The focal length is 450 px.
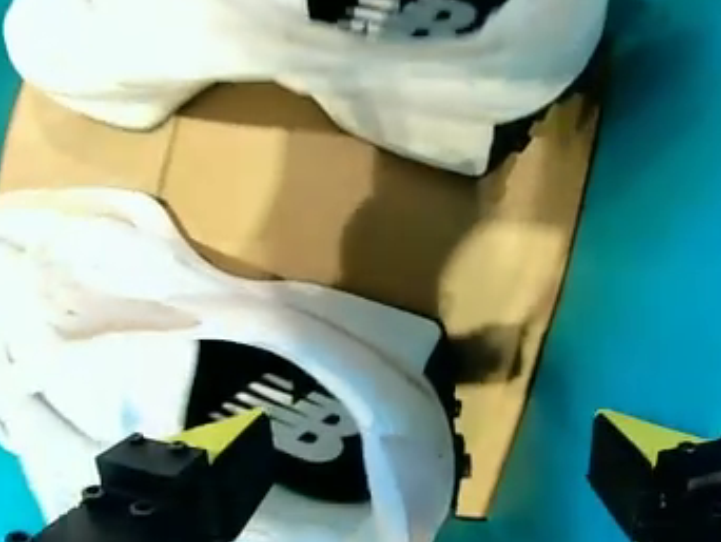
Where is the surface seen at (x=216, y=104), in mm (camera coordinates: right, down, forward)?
(-76, -83, 209)

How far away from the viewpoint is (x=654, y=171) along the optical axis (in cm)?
13.5

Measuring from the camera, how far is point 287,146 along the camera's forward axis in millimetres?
208

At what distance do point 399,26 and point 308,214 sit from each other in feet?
0.311

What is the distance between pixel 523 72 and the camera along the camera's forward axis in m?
0.115

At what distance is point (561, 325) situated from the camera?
7.51 inches

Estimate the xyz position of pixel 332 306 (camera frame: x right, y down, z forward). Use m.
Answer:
(-0.012, 0.015, 0.187)

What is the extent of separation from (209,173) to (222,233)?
30 millimetres

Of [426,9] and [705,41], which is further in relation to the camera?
[426,9]

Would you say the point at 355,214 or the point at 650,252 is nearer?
the point at 650,252

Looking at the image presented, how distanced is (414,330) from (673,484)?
138mm

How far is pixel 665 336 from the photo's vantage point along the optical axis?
11.1 cm

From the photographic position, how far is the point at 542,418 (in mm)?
185

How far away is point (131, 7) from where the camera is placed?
119mm

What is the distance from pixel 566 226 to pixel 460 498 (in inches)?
6.09

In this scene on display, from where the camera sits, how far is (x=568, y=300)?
191mm

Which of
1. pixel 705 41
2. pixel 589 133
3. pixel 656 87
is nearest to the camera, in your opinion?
pixel 705 41

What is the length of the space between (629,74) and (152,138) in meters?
0.242

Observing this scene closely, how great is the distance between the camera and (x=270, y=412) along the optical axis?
17.5 centimetres

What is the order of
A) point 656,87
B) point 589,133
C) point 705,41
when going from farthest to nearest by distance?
point 589,133
point 656,87
point 705,41

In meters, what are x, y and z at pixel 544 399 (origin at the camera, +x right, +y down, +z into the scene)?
(0.083, 0.061, 0.188)

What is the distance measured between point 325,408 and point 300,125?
12.9cm

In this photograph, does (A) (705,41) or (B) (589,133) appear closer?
(A) (705,41)
